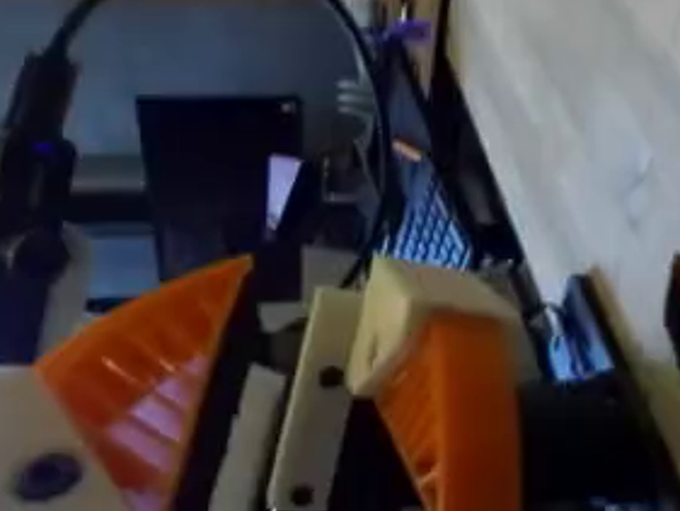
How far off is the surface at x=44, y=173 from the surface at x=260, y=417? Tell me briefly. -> Looks like 4.7 inches.
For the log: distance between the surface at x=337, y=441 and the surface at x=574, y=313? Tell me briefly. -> Straight line: 10.8 inches.
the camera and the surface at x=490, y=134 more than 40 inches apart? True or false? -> false
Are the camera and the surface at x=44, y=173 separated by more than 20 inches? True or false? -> false
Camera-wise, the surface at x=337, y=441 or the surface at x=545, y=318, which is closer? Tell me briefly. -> The surface at x=337, y=441 is nearer the lens.
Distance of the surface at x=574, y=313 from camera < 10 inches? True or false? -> false
